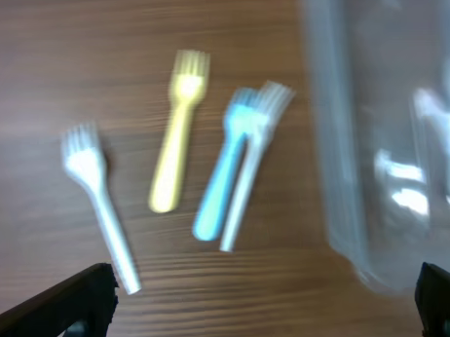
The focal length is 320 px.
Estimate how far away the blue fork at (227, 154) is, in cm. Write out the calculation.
True span ≈ 15.7 cm
Edges: (203, 240), (246, 89)
Apparent span = √((246 - 203)² + (240 - 89)²) = 157 px
Depth = focal length × true span / apparent span = 320 × 15.7 / 157 = 32.0 cm
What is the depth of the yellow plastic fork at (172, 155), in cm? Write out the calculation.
True span ≈ 16.7 cm
Edges: (160, 213), (196, 51)
Apparent span = √((196 - 160)² + (213 - 51)²) = 166 px
Depth = focal length × true span / apparent span = 320 × 16.7 / 166 = 32.2 cm
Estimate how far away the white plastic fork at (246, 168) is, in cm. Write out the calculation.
True span ≈ 14.8 cm
Edges: (227, 218), (280, 84)
Apparent span = √((280 - 227)² + (218 - 84)²) = 144 px
Depth = focal length × true span / apparent span = 320 × 14.8 / 144 = 32.9 cm
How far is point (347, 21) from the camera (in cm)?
34.9
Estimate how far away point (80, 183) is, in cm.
30.0
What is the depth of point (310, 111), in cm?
33.2
